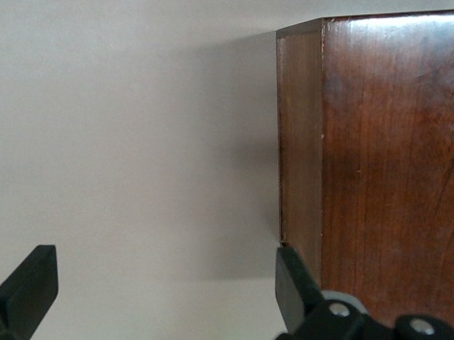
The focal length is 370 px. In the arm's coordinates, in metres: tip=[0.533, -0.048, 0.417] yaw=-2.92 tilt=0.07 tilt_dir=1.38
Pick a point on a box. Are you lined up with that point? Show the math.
Box: at (398, 170)
Where the gripper would land: (191, 124)
Offset right in the image ≈ 0.212 m
Offset up in the image ≈ -0.019 m
Image right, in the arm's axes = (cos(yaw), sin(yaw)) = (cos(-2.92), sin(-2.92)) = (-0.976, -0.220)
Image up, in the arm's axes = (-sin(yaw), cos(yaw)) = (0.220, -0.976)
Move = offset right × image right + offset up × image up = 0.212 × (-0.976, -0.220) + (-0.019) × (0.220, -0.976) = (-0.211, -0.028) m
Goal = tip + move = (0.533, -0.048) + (-0.211, -0.028) = (0.322, -0.076) m
Distance to move = √((-0.211)² + (-0.028)²) = 0.213 m
Lined up (within 0.02 m)? 0.213 ≥ 0.02, so no
